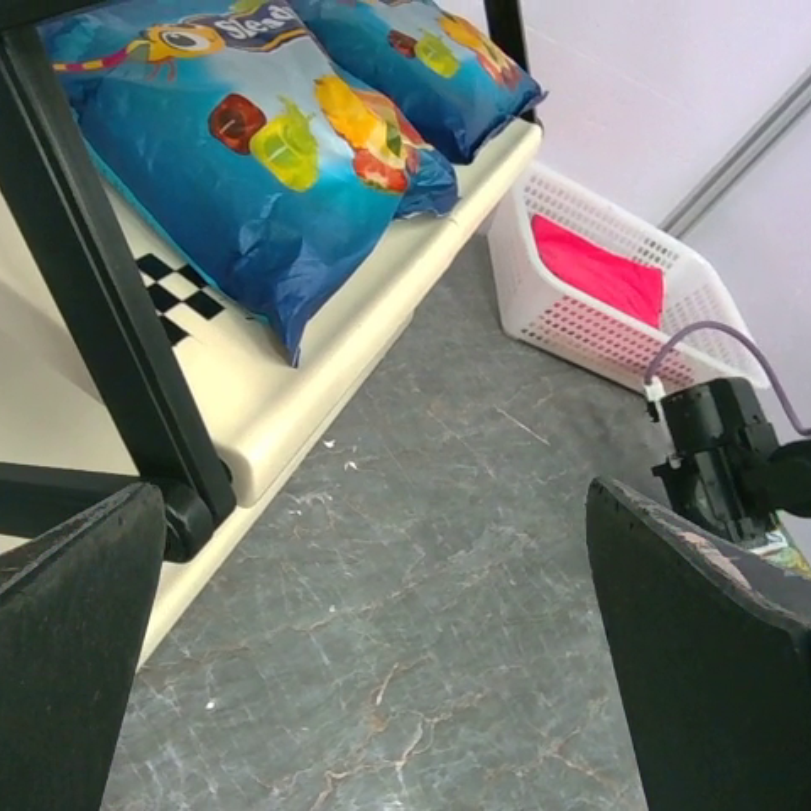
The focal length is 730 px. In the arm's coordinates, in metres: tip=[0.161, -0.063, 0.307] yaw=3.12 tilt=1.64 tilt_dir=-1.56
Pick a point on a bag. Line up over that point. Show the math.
Bag: pixel (267, 161)
Where the gripper would land: below the image
Error right in the image ≈ -0.028 m
Error up in the image ≈ 0.177 m
Image right, in the arm's axes = (cos(yaw), sin(yaw)) = (cos(3.12), sin(3.12)) = (-1.000, 0.022)
Image up, in the arm's axes = (-sin(yaw), cos(yaw)) = (-0.022, -1.000)
Move = error right × image right + error up × image up = -0.028 × (-1.000, 0.022) + 0.177 × (-0.022, -1.000) = (0.024, -0.178) m
Target = tip + move = (0.161, -0.063) + (0.024, -0.178) = (0.185, -0.241) m
Distance to move = √(0.024² + (-0.178)²) = 0.180 m
Lined up already (within 0.02 m)? 0.180 ≥ 0.02, so no
